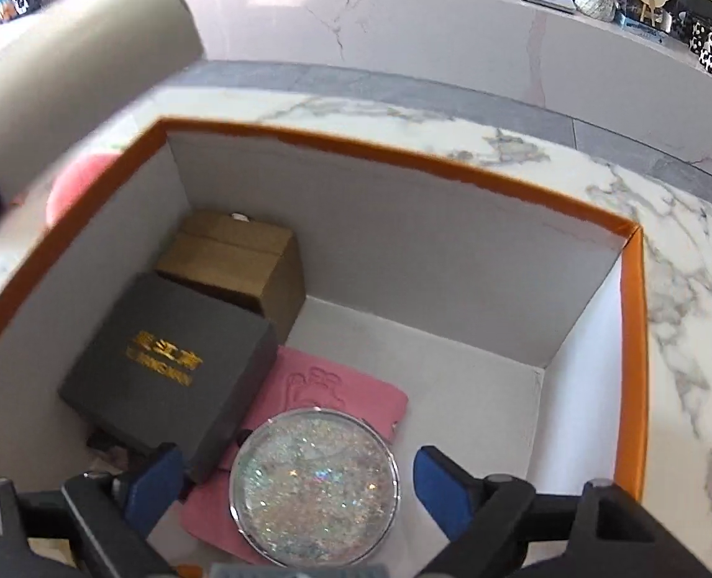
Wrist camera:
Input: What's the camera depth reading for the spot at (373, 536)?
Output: The camera's distance to the spot at (373, 536) comes out to 6.5 in.
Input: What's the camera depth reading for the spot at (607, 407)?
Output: The camera's distance to the spot at (607, 407) comes out to 5.3 in.
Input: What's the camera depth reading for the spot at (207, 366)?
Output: The camera's distance to the spot at (207, 366) comes out to 7.1 in.
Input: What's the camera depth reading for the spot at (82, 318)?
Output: The camera's distance to the spot at (82, 318) comes out to 7.0 in.
